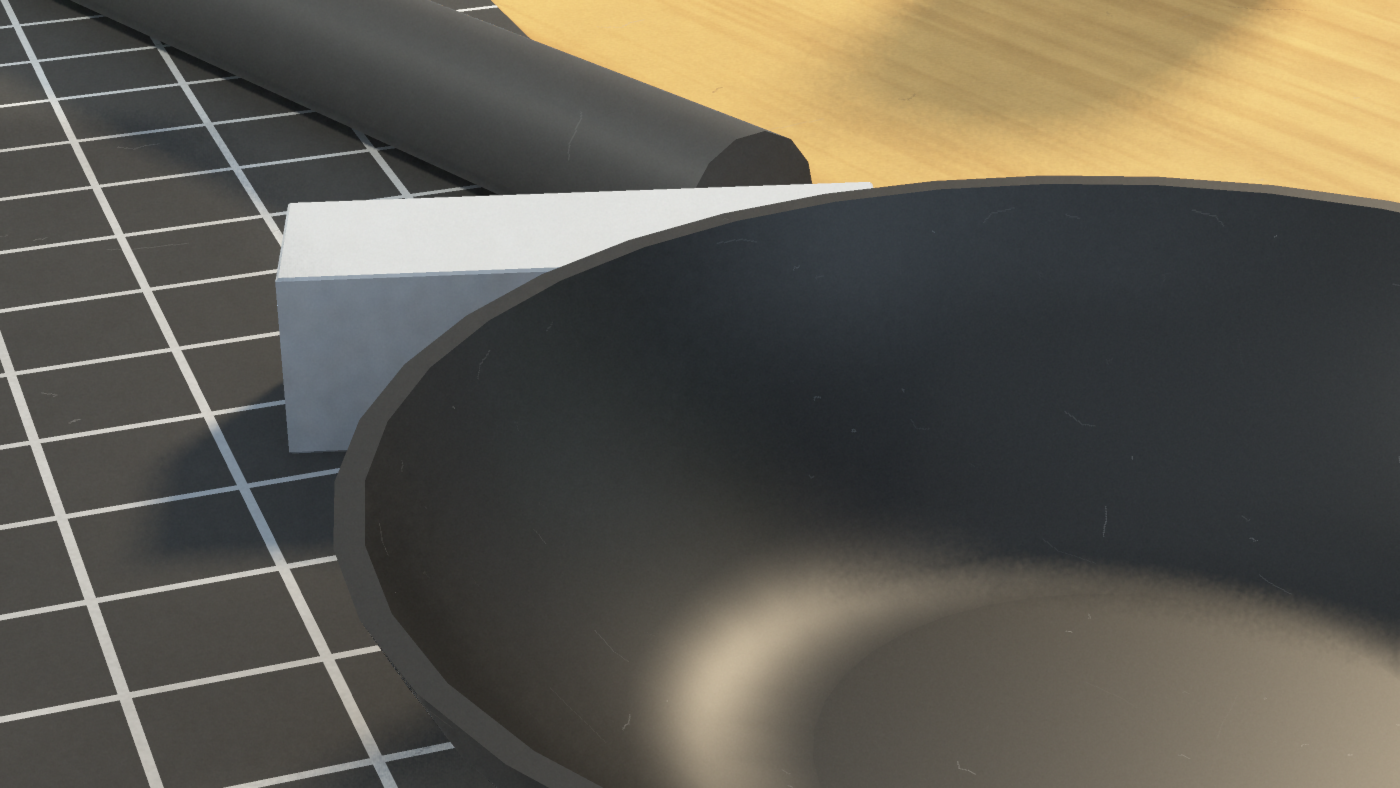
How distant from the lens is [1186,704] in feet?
0.995

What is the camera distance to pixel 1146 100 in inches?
19.56

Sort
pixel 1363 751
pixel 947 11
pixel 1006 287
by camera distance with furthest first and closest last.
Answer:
pixel 947 11 → pixel 1006 287 → pixel 1363 751

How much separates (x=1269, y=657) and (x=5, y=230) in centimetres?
22.3

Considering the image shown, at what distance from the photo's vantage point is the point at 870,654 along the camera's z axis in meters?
0.314

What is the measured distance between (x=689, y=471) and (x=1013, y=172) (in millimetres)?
154

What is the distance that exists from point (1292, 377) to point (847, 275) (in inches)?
2.18

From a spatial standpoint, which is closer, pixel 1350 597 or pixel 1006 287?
pixel 1350 597

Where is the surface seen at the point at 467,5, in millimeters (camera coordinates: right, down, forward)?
(-45, -75, 547)

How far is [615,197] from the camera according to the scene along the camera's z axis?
0.384 metres

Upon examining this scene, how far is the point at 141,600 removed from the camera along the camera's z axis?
335 millimetres

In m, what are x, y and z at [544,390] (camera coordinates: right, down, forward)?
(-0.018, 0.000, 0.319)

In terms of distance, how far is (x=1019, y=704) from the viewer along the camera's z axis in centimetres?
30.4

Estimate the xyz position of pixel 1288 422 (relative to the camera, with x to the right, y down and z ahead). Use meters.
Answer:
(0.071, 0.003, 0.340)

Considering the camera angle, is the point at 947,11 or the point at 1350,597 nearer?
the point at 1350,597

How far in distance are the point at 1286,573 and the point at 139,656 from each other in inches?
5.23

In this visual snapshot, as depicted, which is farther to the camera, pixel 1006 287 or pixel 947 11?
pixel 947 11

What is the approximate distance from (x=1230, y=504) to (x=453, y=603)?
4.04 inches

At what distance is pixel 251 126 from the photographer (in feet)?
1.592

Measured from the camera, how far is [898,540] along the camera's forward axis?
0.333 metres

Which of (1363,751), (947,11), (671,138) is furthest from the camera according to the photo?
(947,11)

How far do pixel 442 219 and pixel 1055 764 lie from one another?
126mm

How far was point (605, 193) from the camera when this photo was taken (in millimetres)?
385
